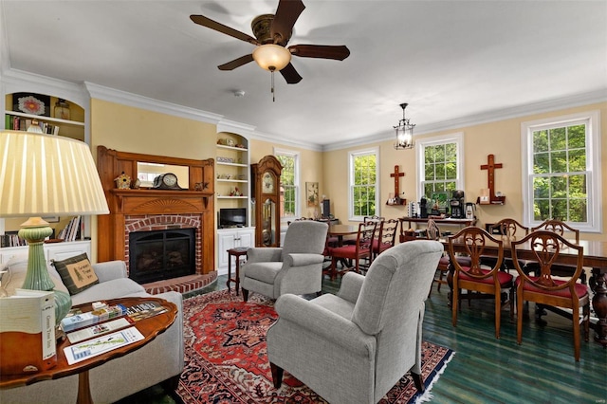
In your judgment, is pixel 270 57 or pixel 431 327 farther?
pixel 431 327

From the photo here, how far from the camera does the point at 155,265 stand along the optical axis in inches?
167

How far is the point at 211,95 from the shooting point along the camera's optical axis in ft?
13.3

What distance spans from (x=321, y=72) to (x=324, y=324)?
2.83 meters

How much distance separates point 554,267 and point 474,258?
130 centimetres

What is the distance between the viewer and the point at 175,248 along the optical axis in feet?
14.7

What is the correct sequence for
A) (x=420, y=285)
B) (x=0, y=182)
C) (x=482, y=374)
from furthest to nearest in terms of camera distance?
(x=482, y=374)
(x=420, y=285)
(x=0, y=182)

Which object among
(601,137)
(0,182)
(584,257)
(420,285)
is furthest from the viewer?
(601,137)

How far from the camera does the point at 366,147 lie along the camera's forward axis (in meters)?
6.74

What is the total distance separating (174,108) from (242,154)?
165 centimetres

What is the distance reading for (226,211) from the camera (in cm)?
538

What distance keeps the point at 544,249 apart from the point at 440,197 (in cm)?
325

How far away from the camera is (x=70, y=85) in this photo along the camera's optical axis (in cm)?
366

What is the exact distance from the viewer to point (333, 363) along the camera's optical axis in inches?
60.3

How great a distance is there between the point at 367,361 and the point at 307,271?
1920mm

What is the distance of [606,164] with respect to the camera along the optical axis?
13.3ft

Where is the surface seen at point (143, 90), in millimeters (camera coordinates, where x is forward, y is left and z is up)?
(3846, 2129, 1485)

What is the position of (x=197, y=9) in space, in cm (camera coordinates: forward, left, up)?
(230, 84, 153)

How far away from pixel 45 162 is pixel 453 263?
3.13 meters

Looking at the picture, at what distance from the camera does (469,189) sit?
524cm

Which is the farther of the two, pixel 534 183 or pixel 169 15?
pixel 534 183

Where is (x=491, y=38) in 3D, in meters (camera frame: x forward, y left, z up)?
(2.69, -1.75, 1.52)

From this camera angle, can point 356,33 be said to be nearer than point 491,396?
No
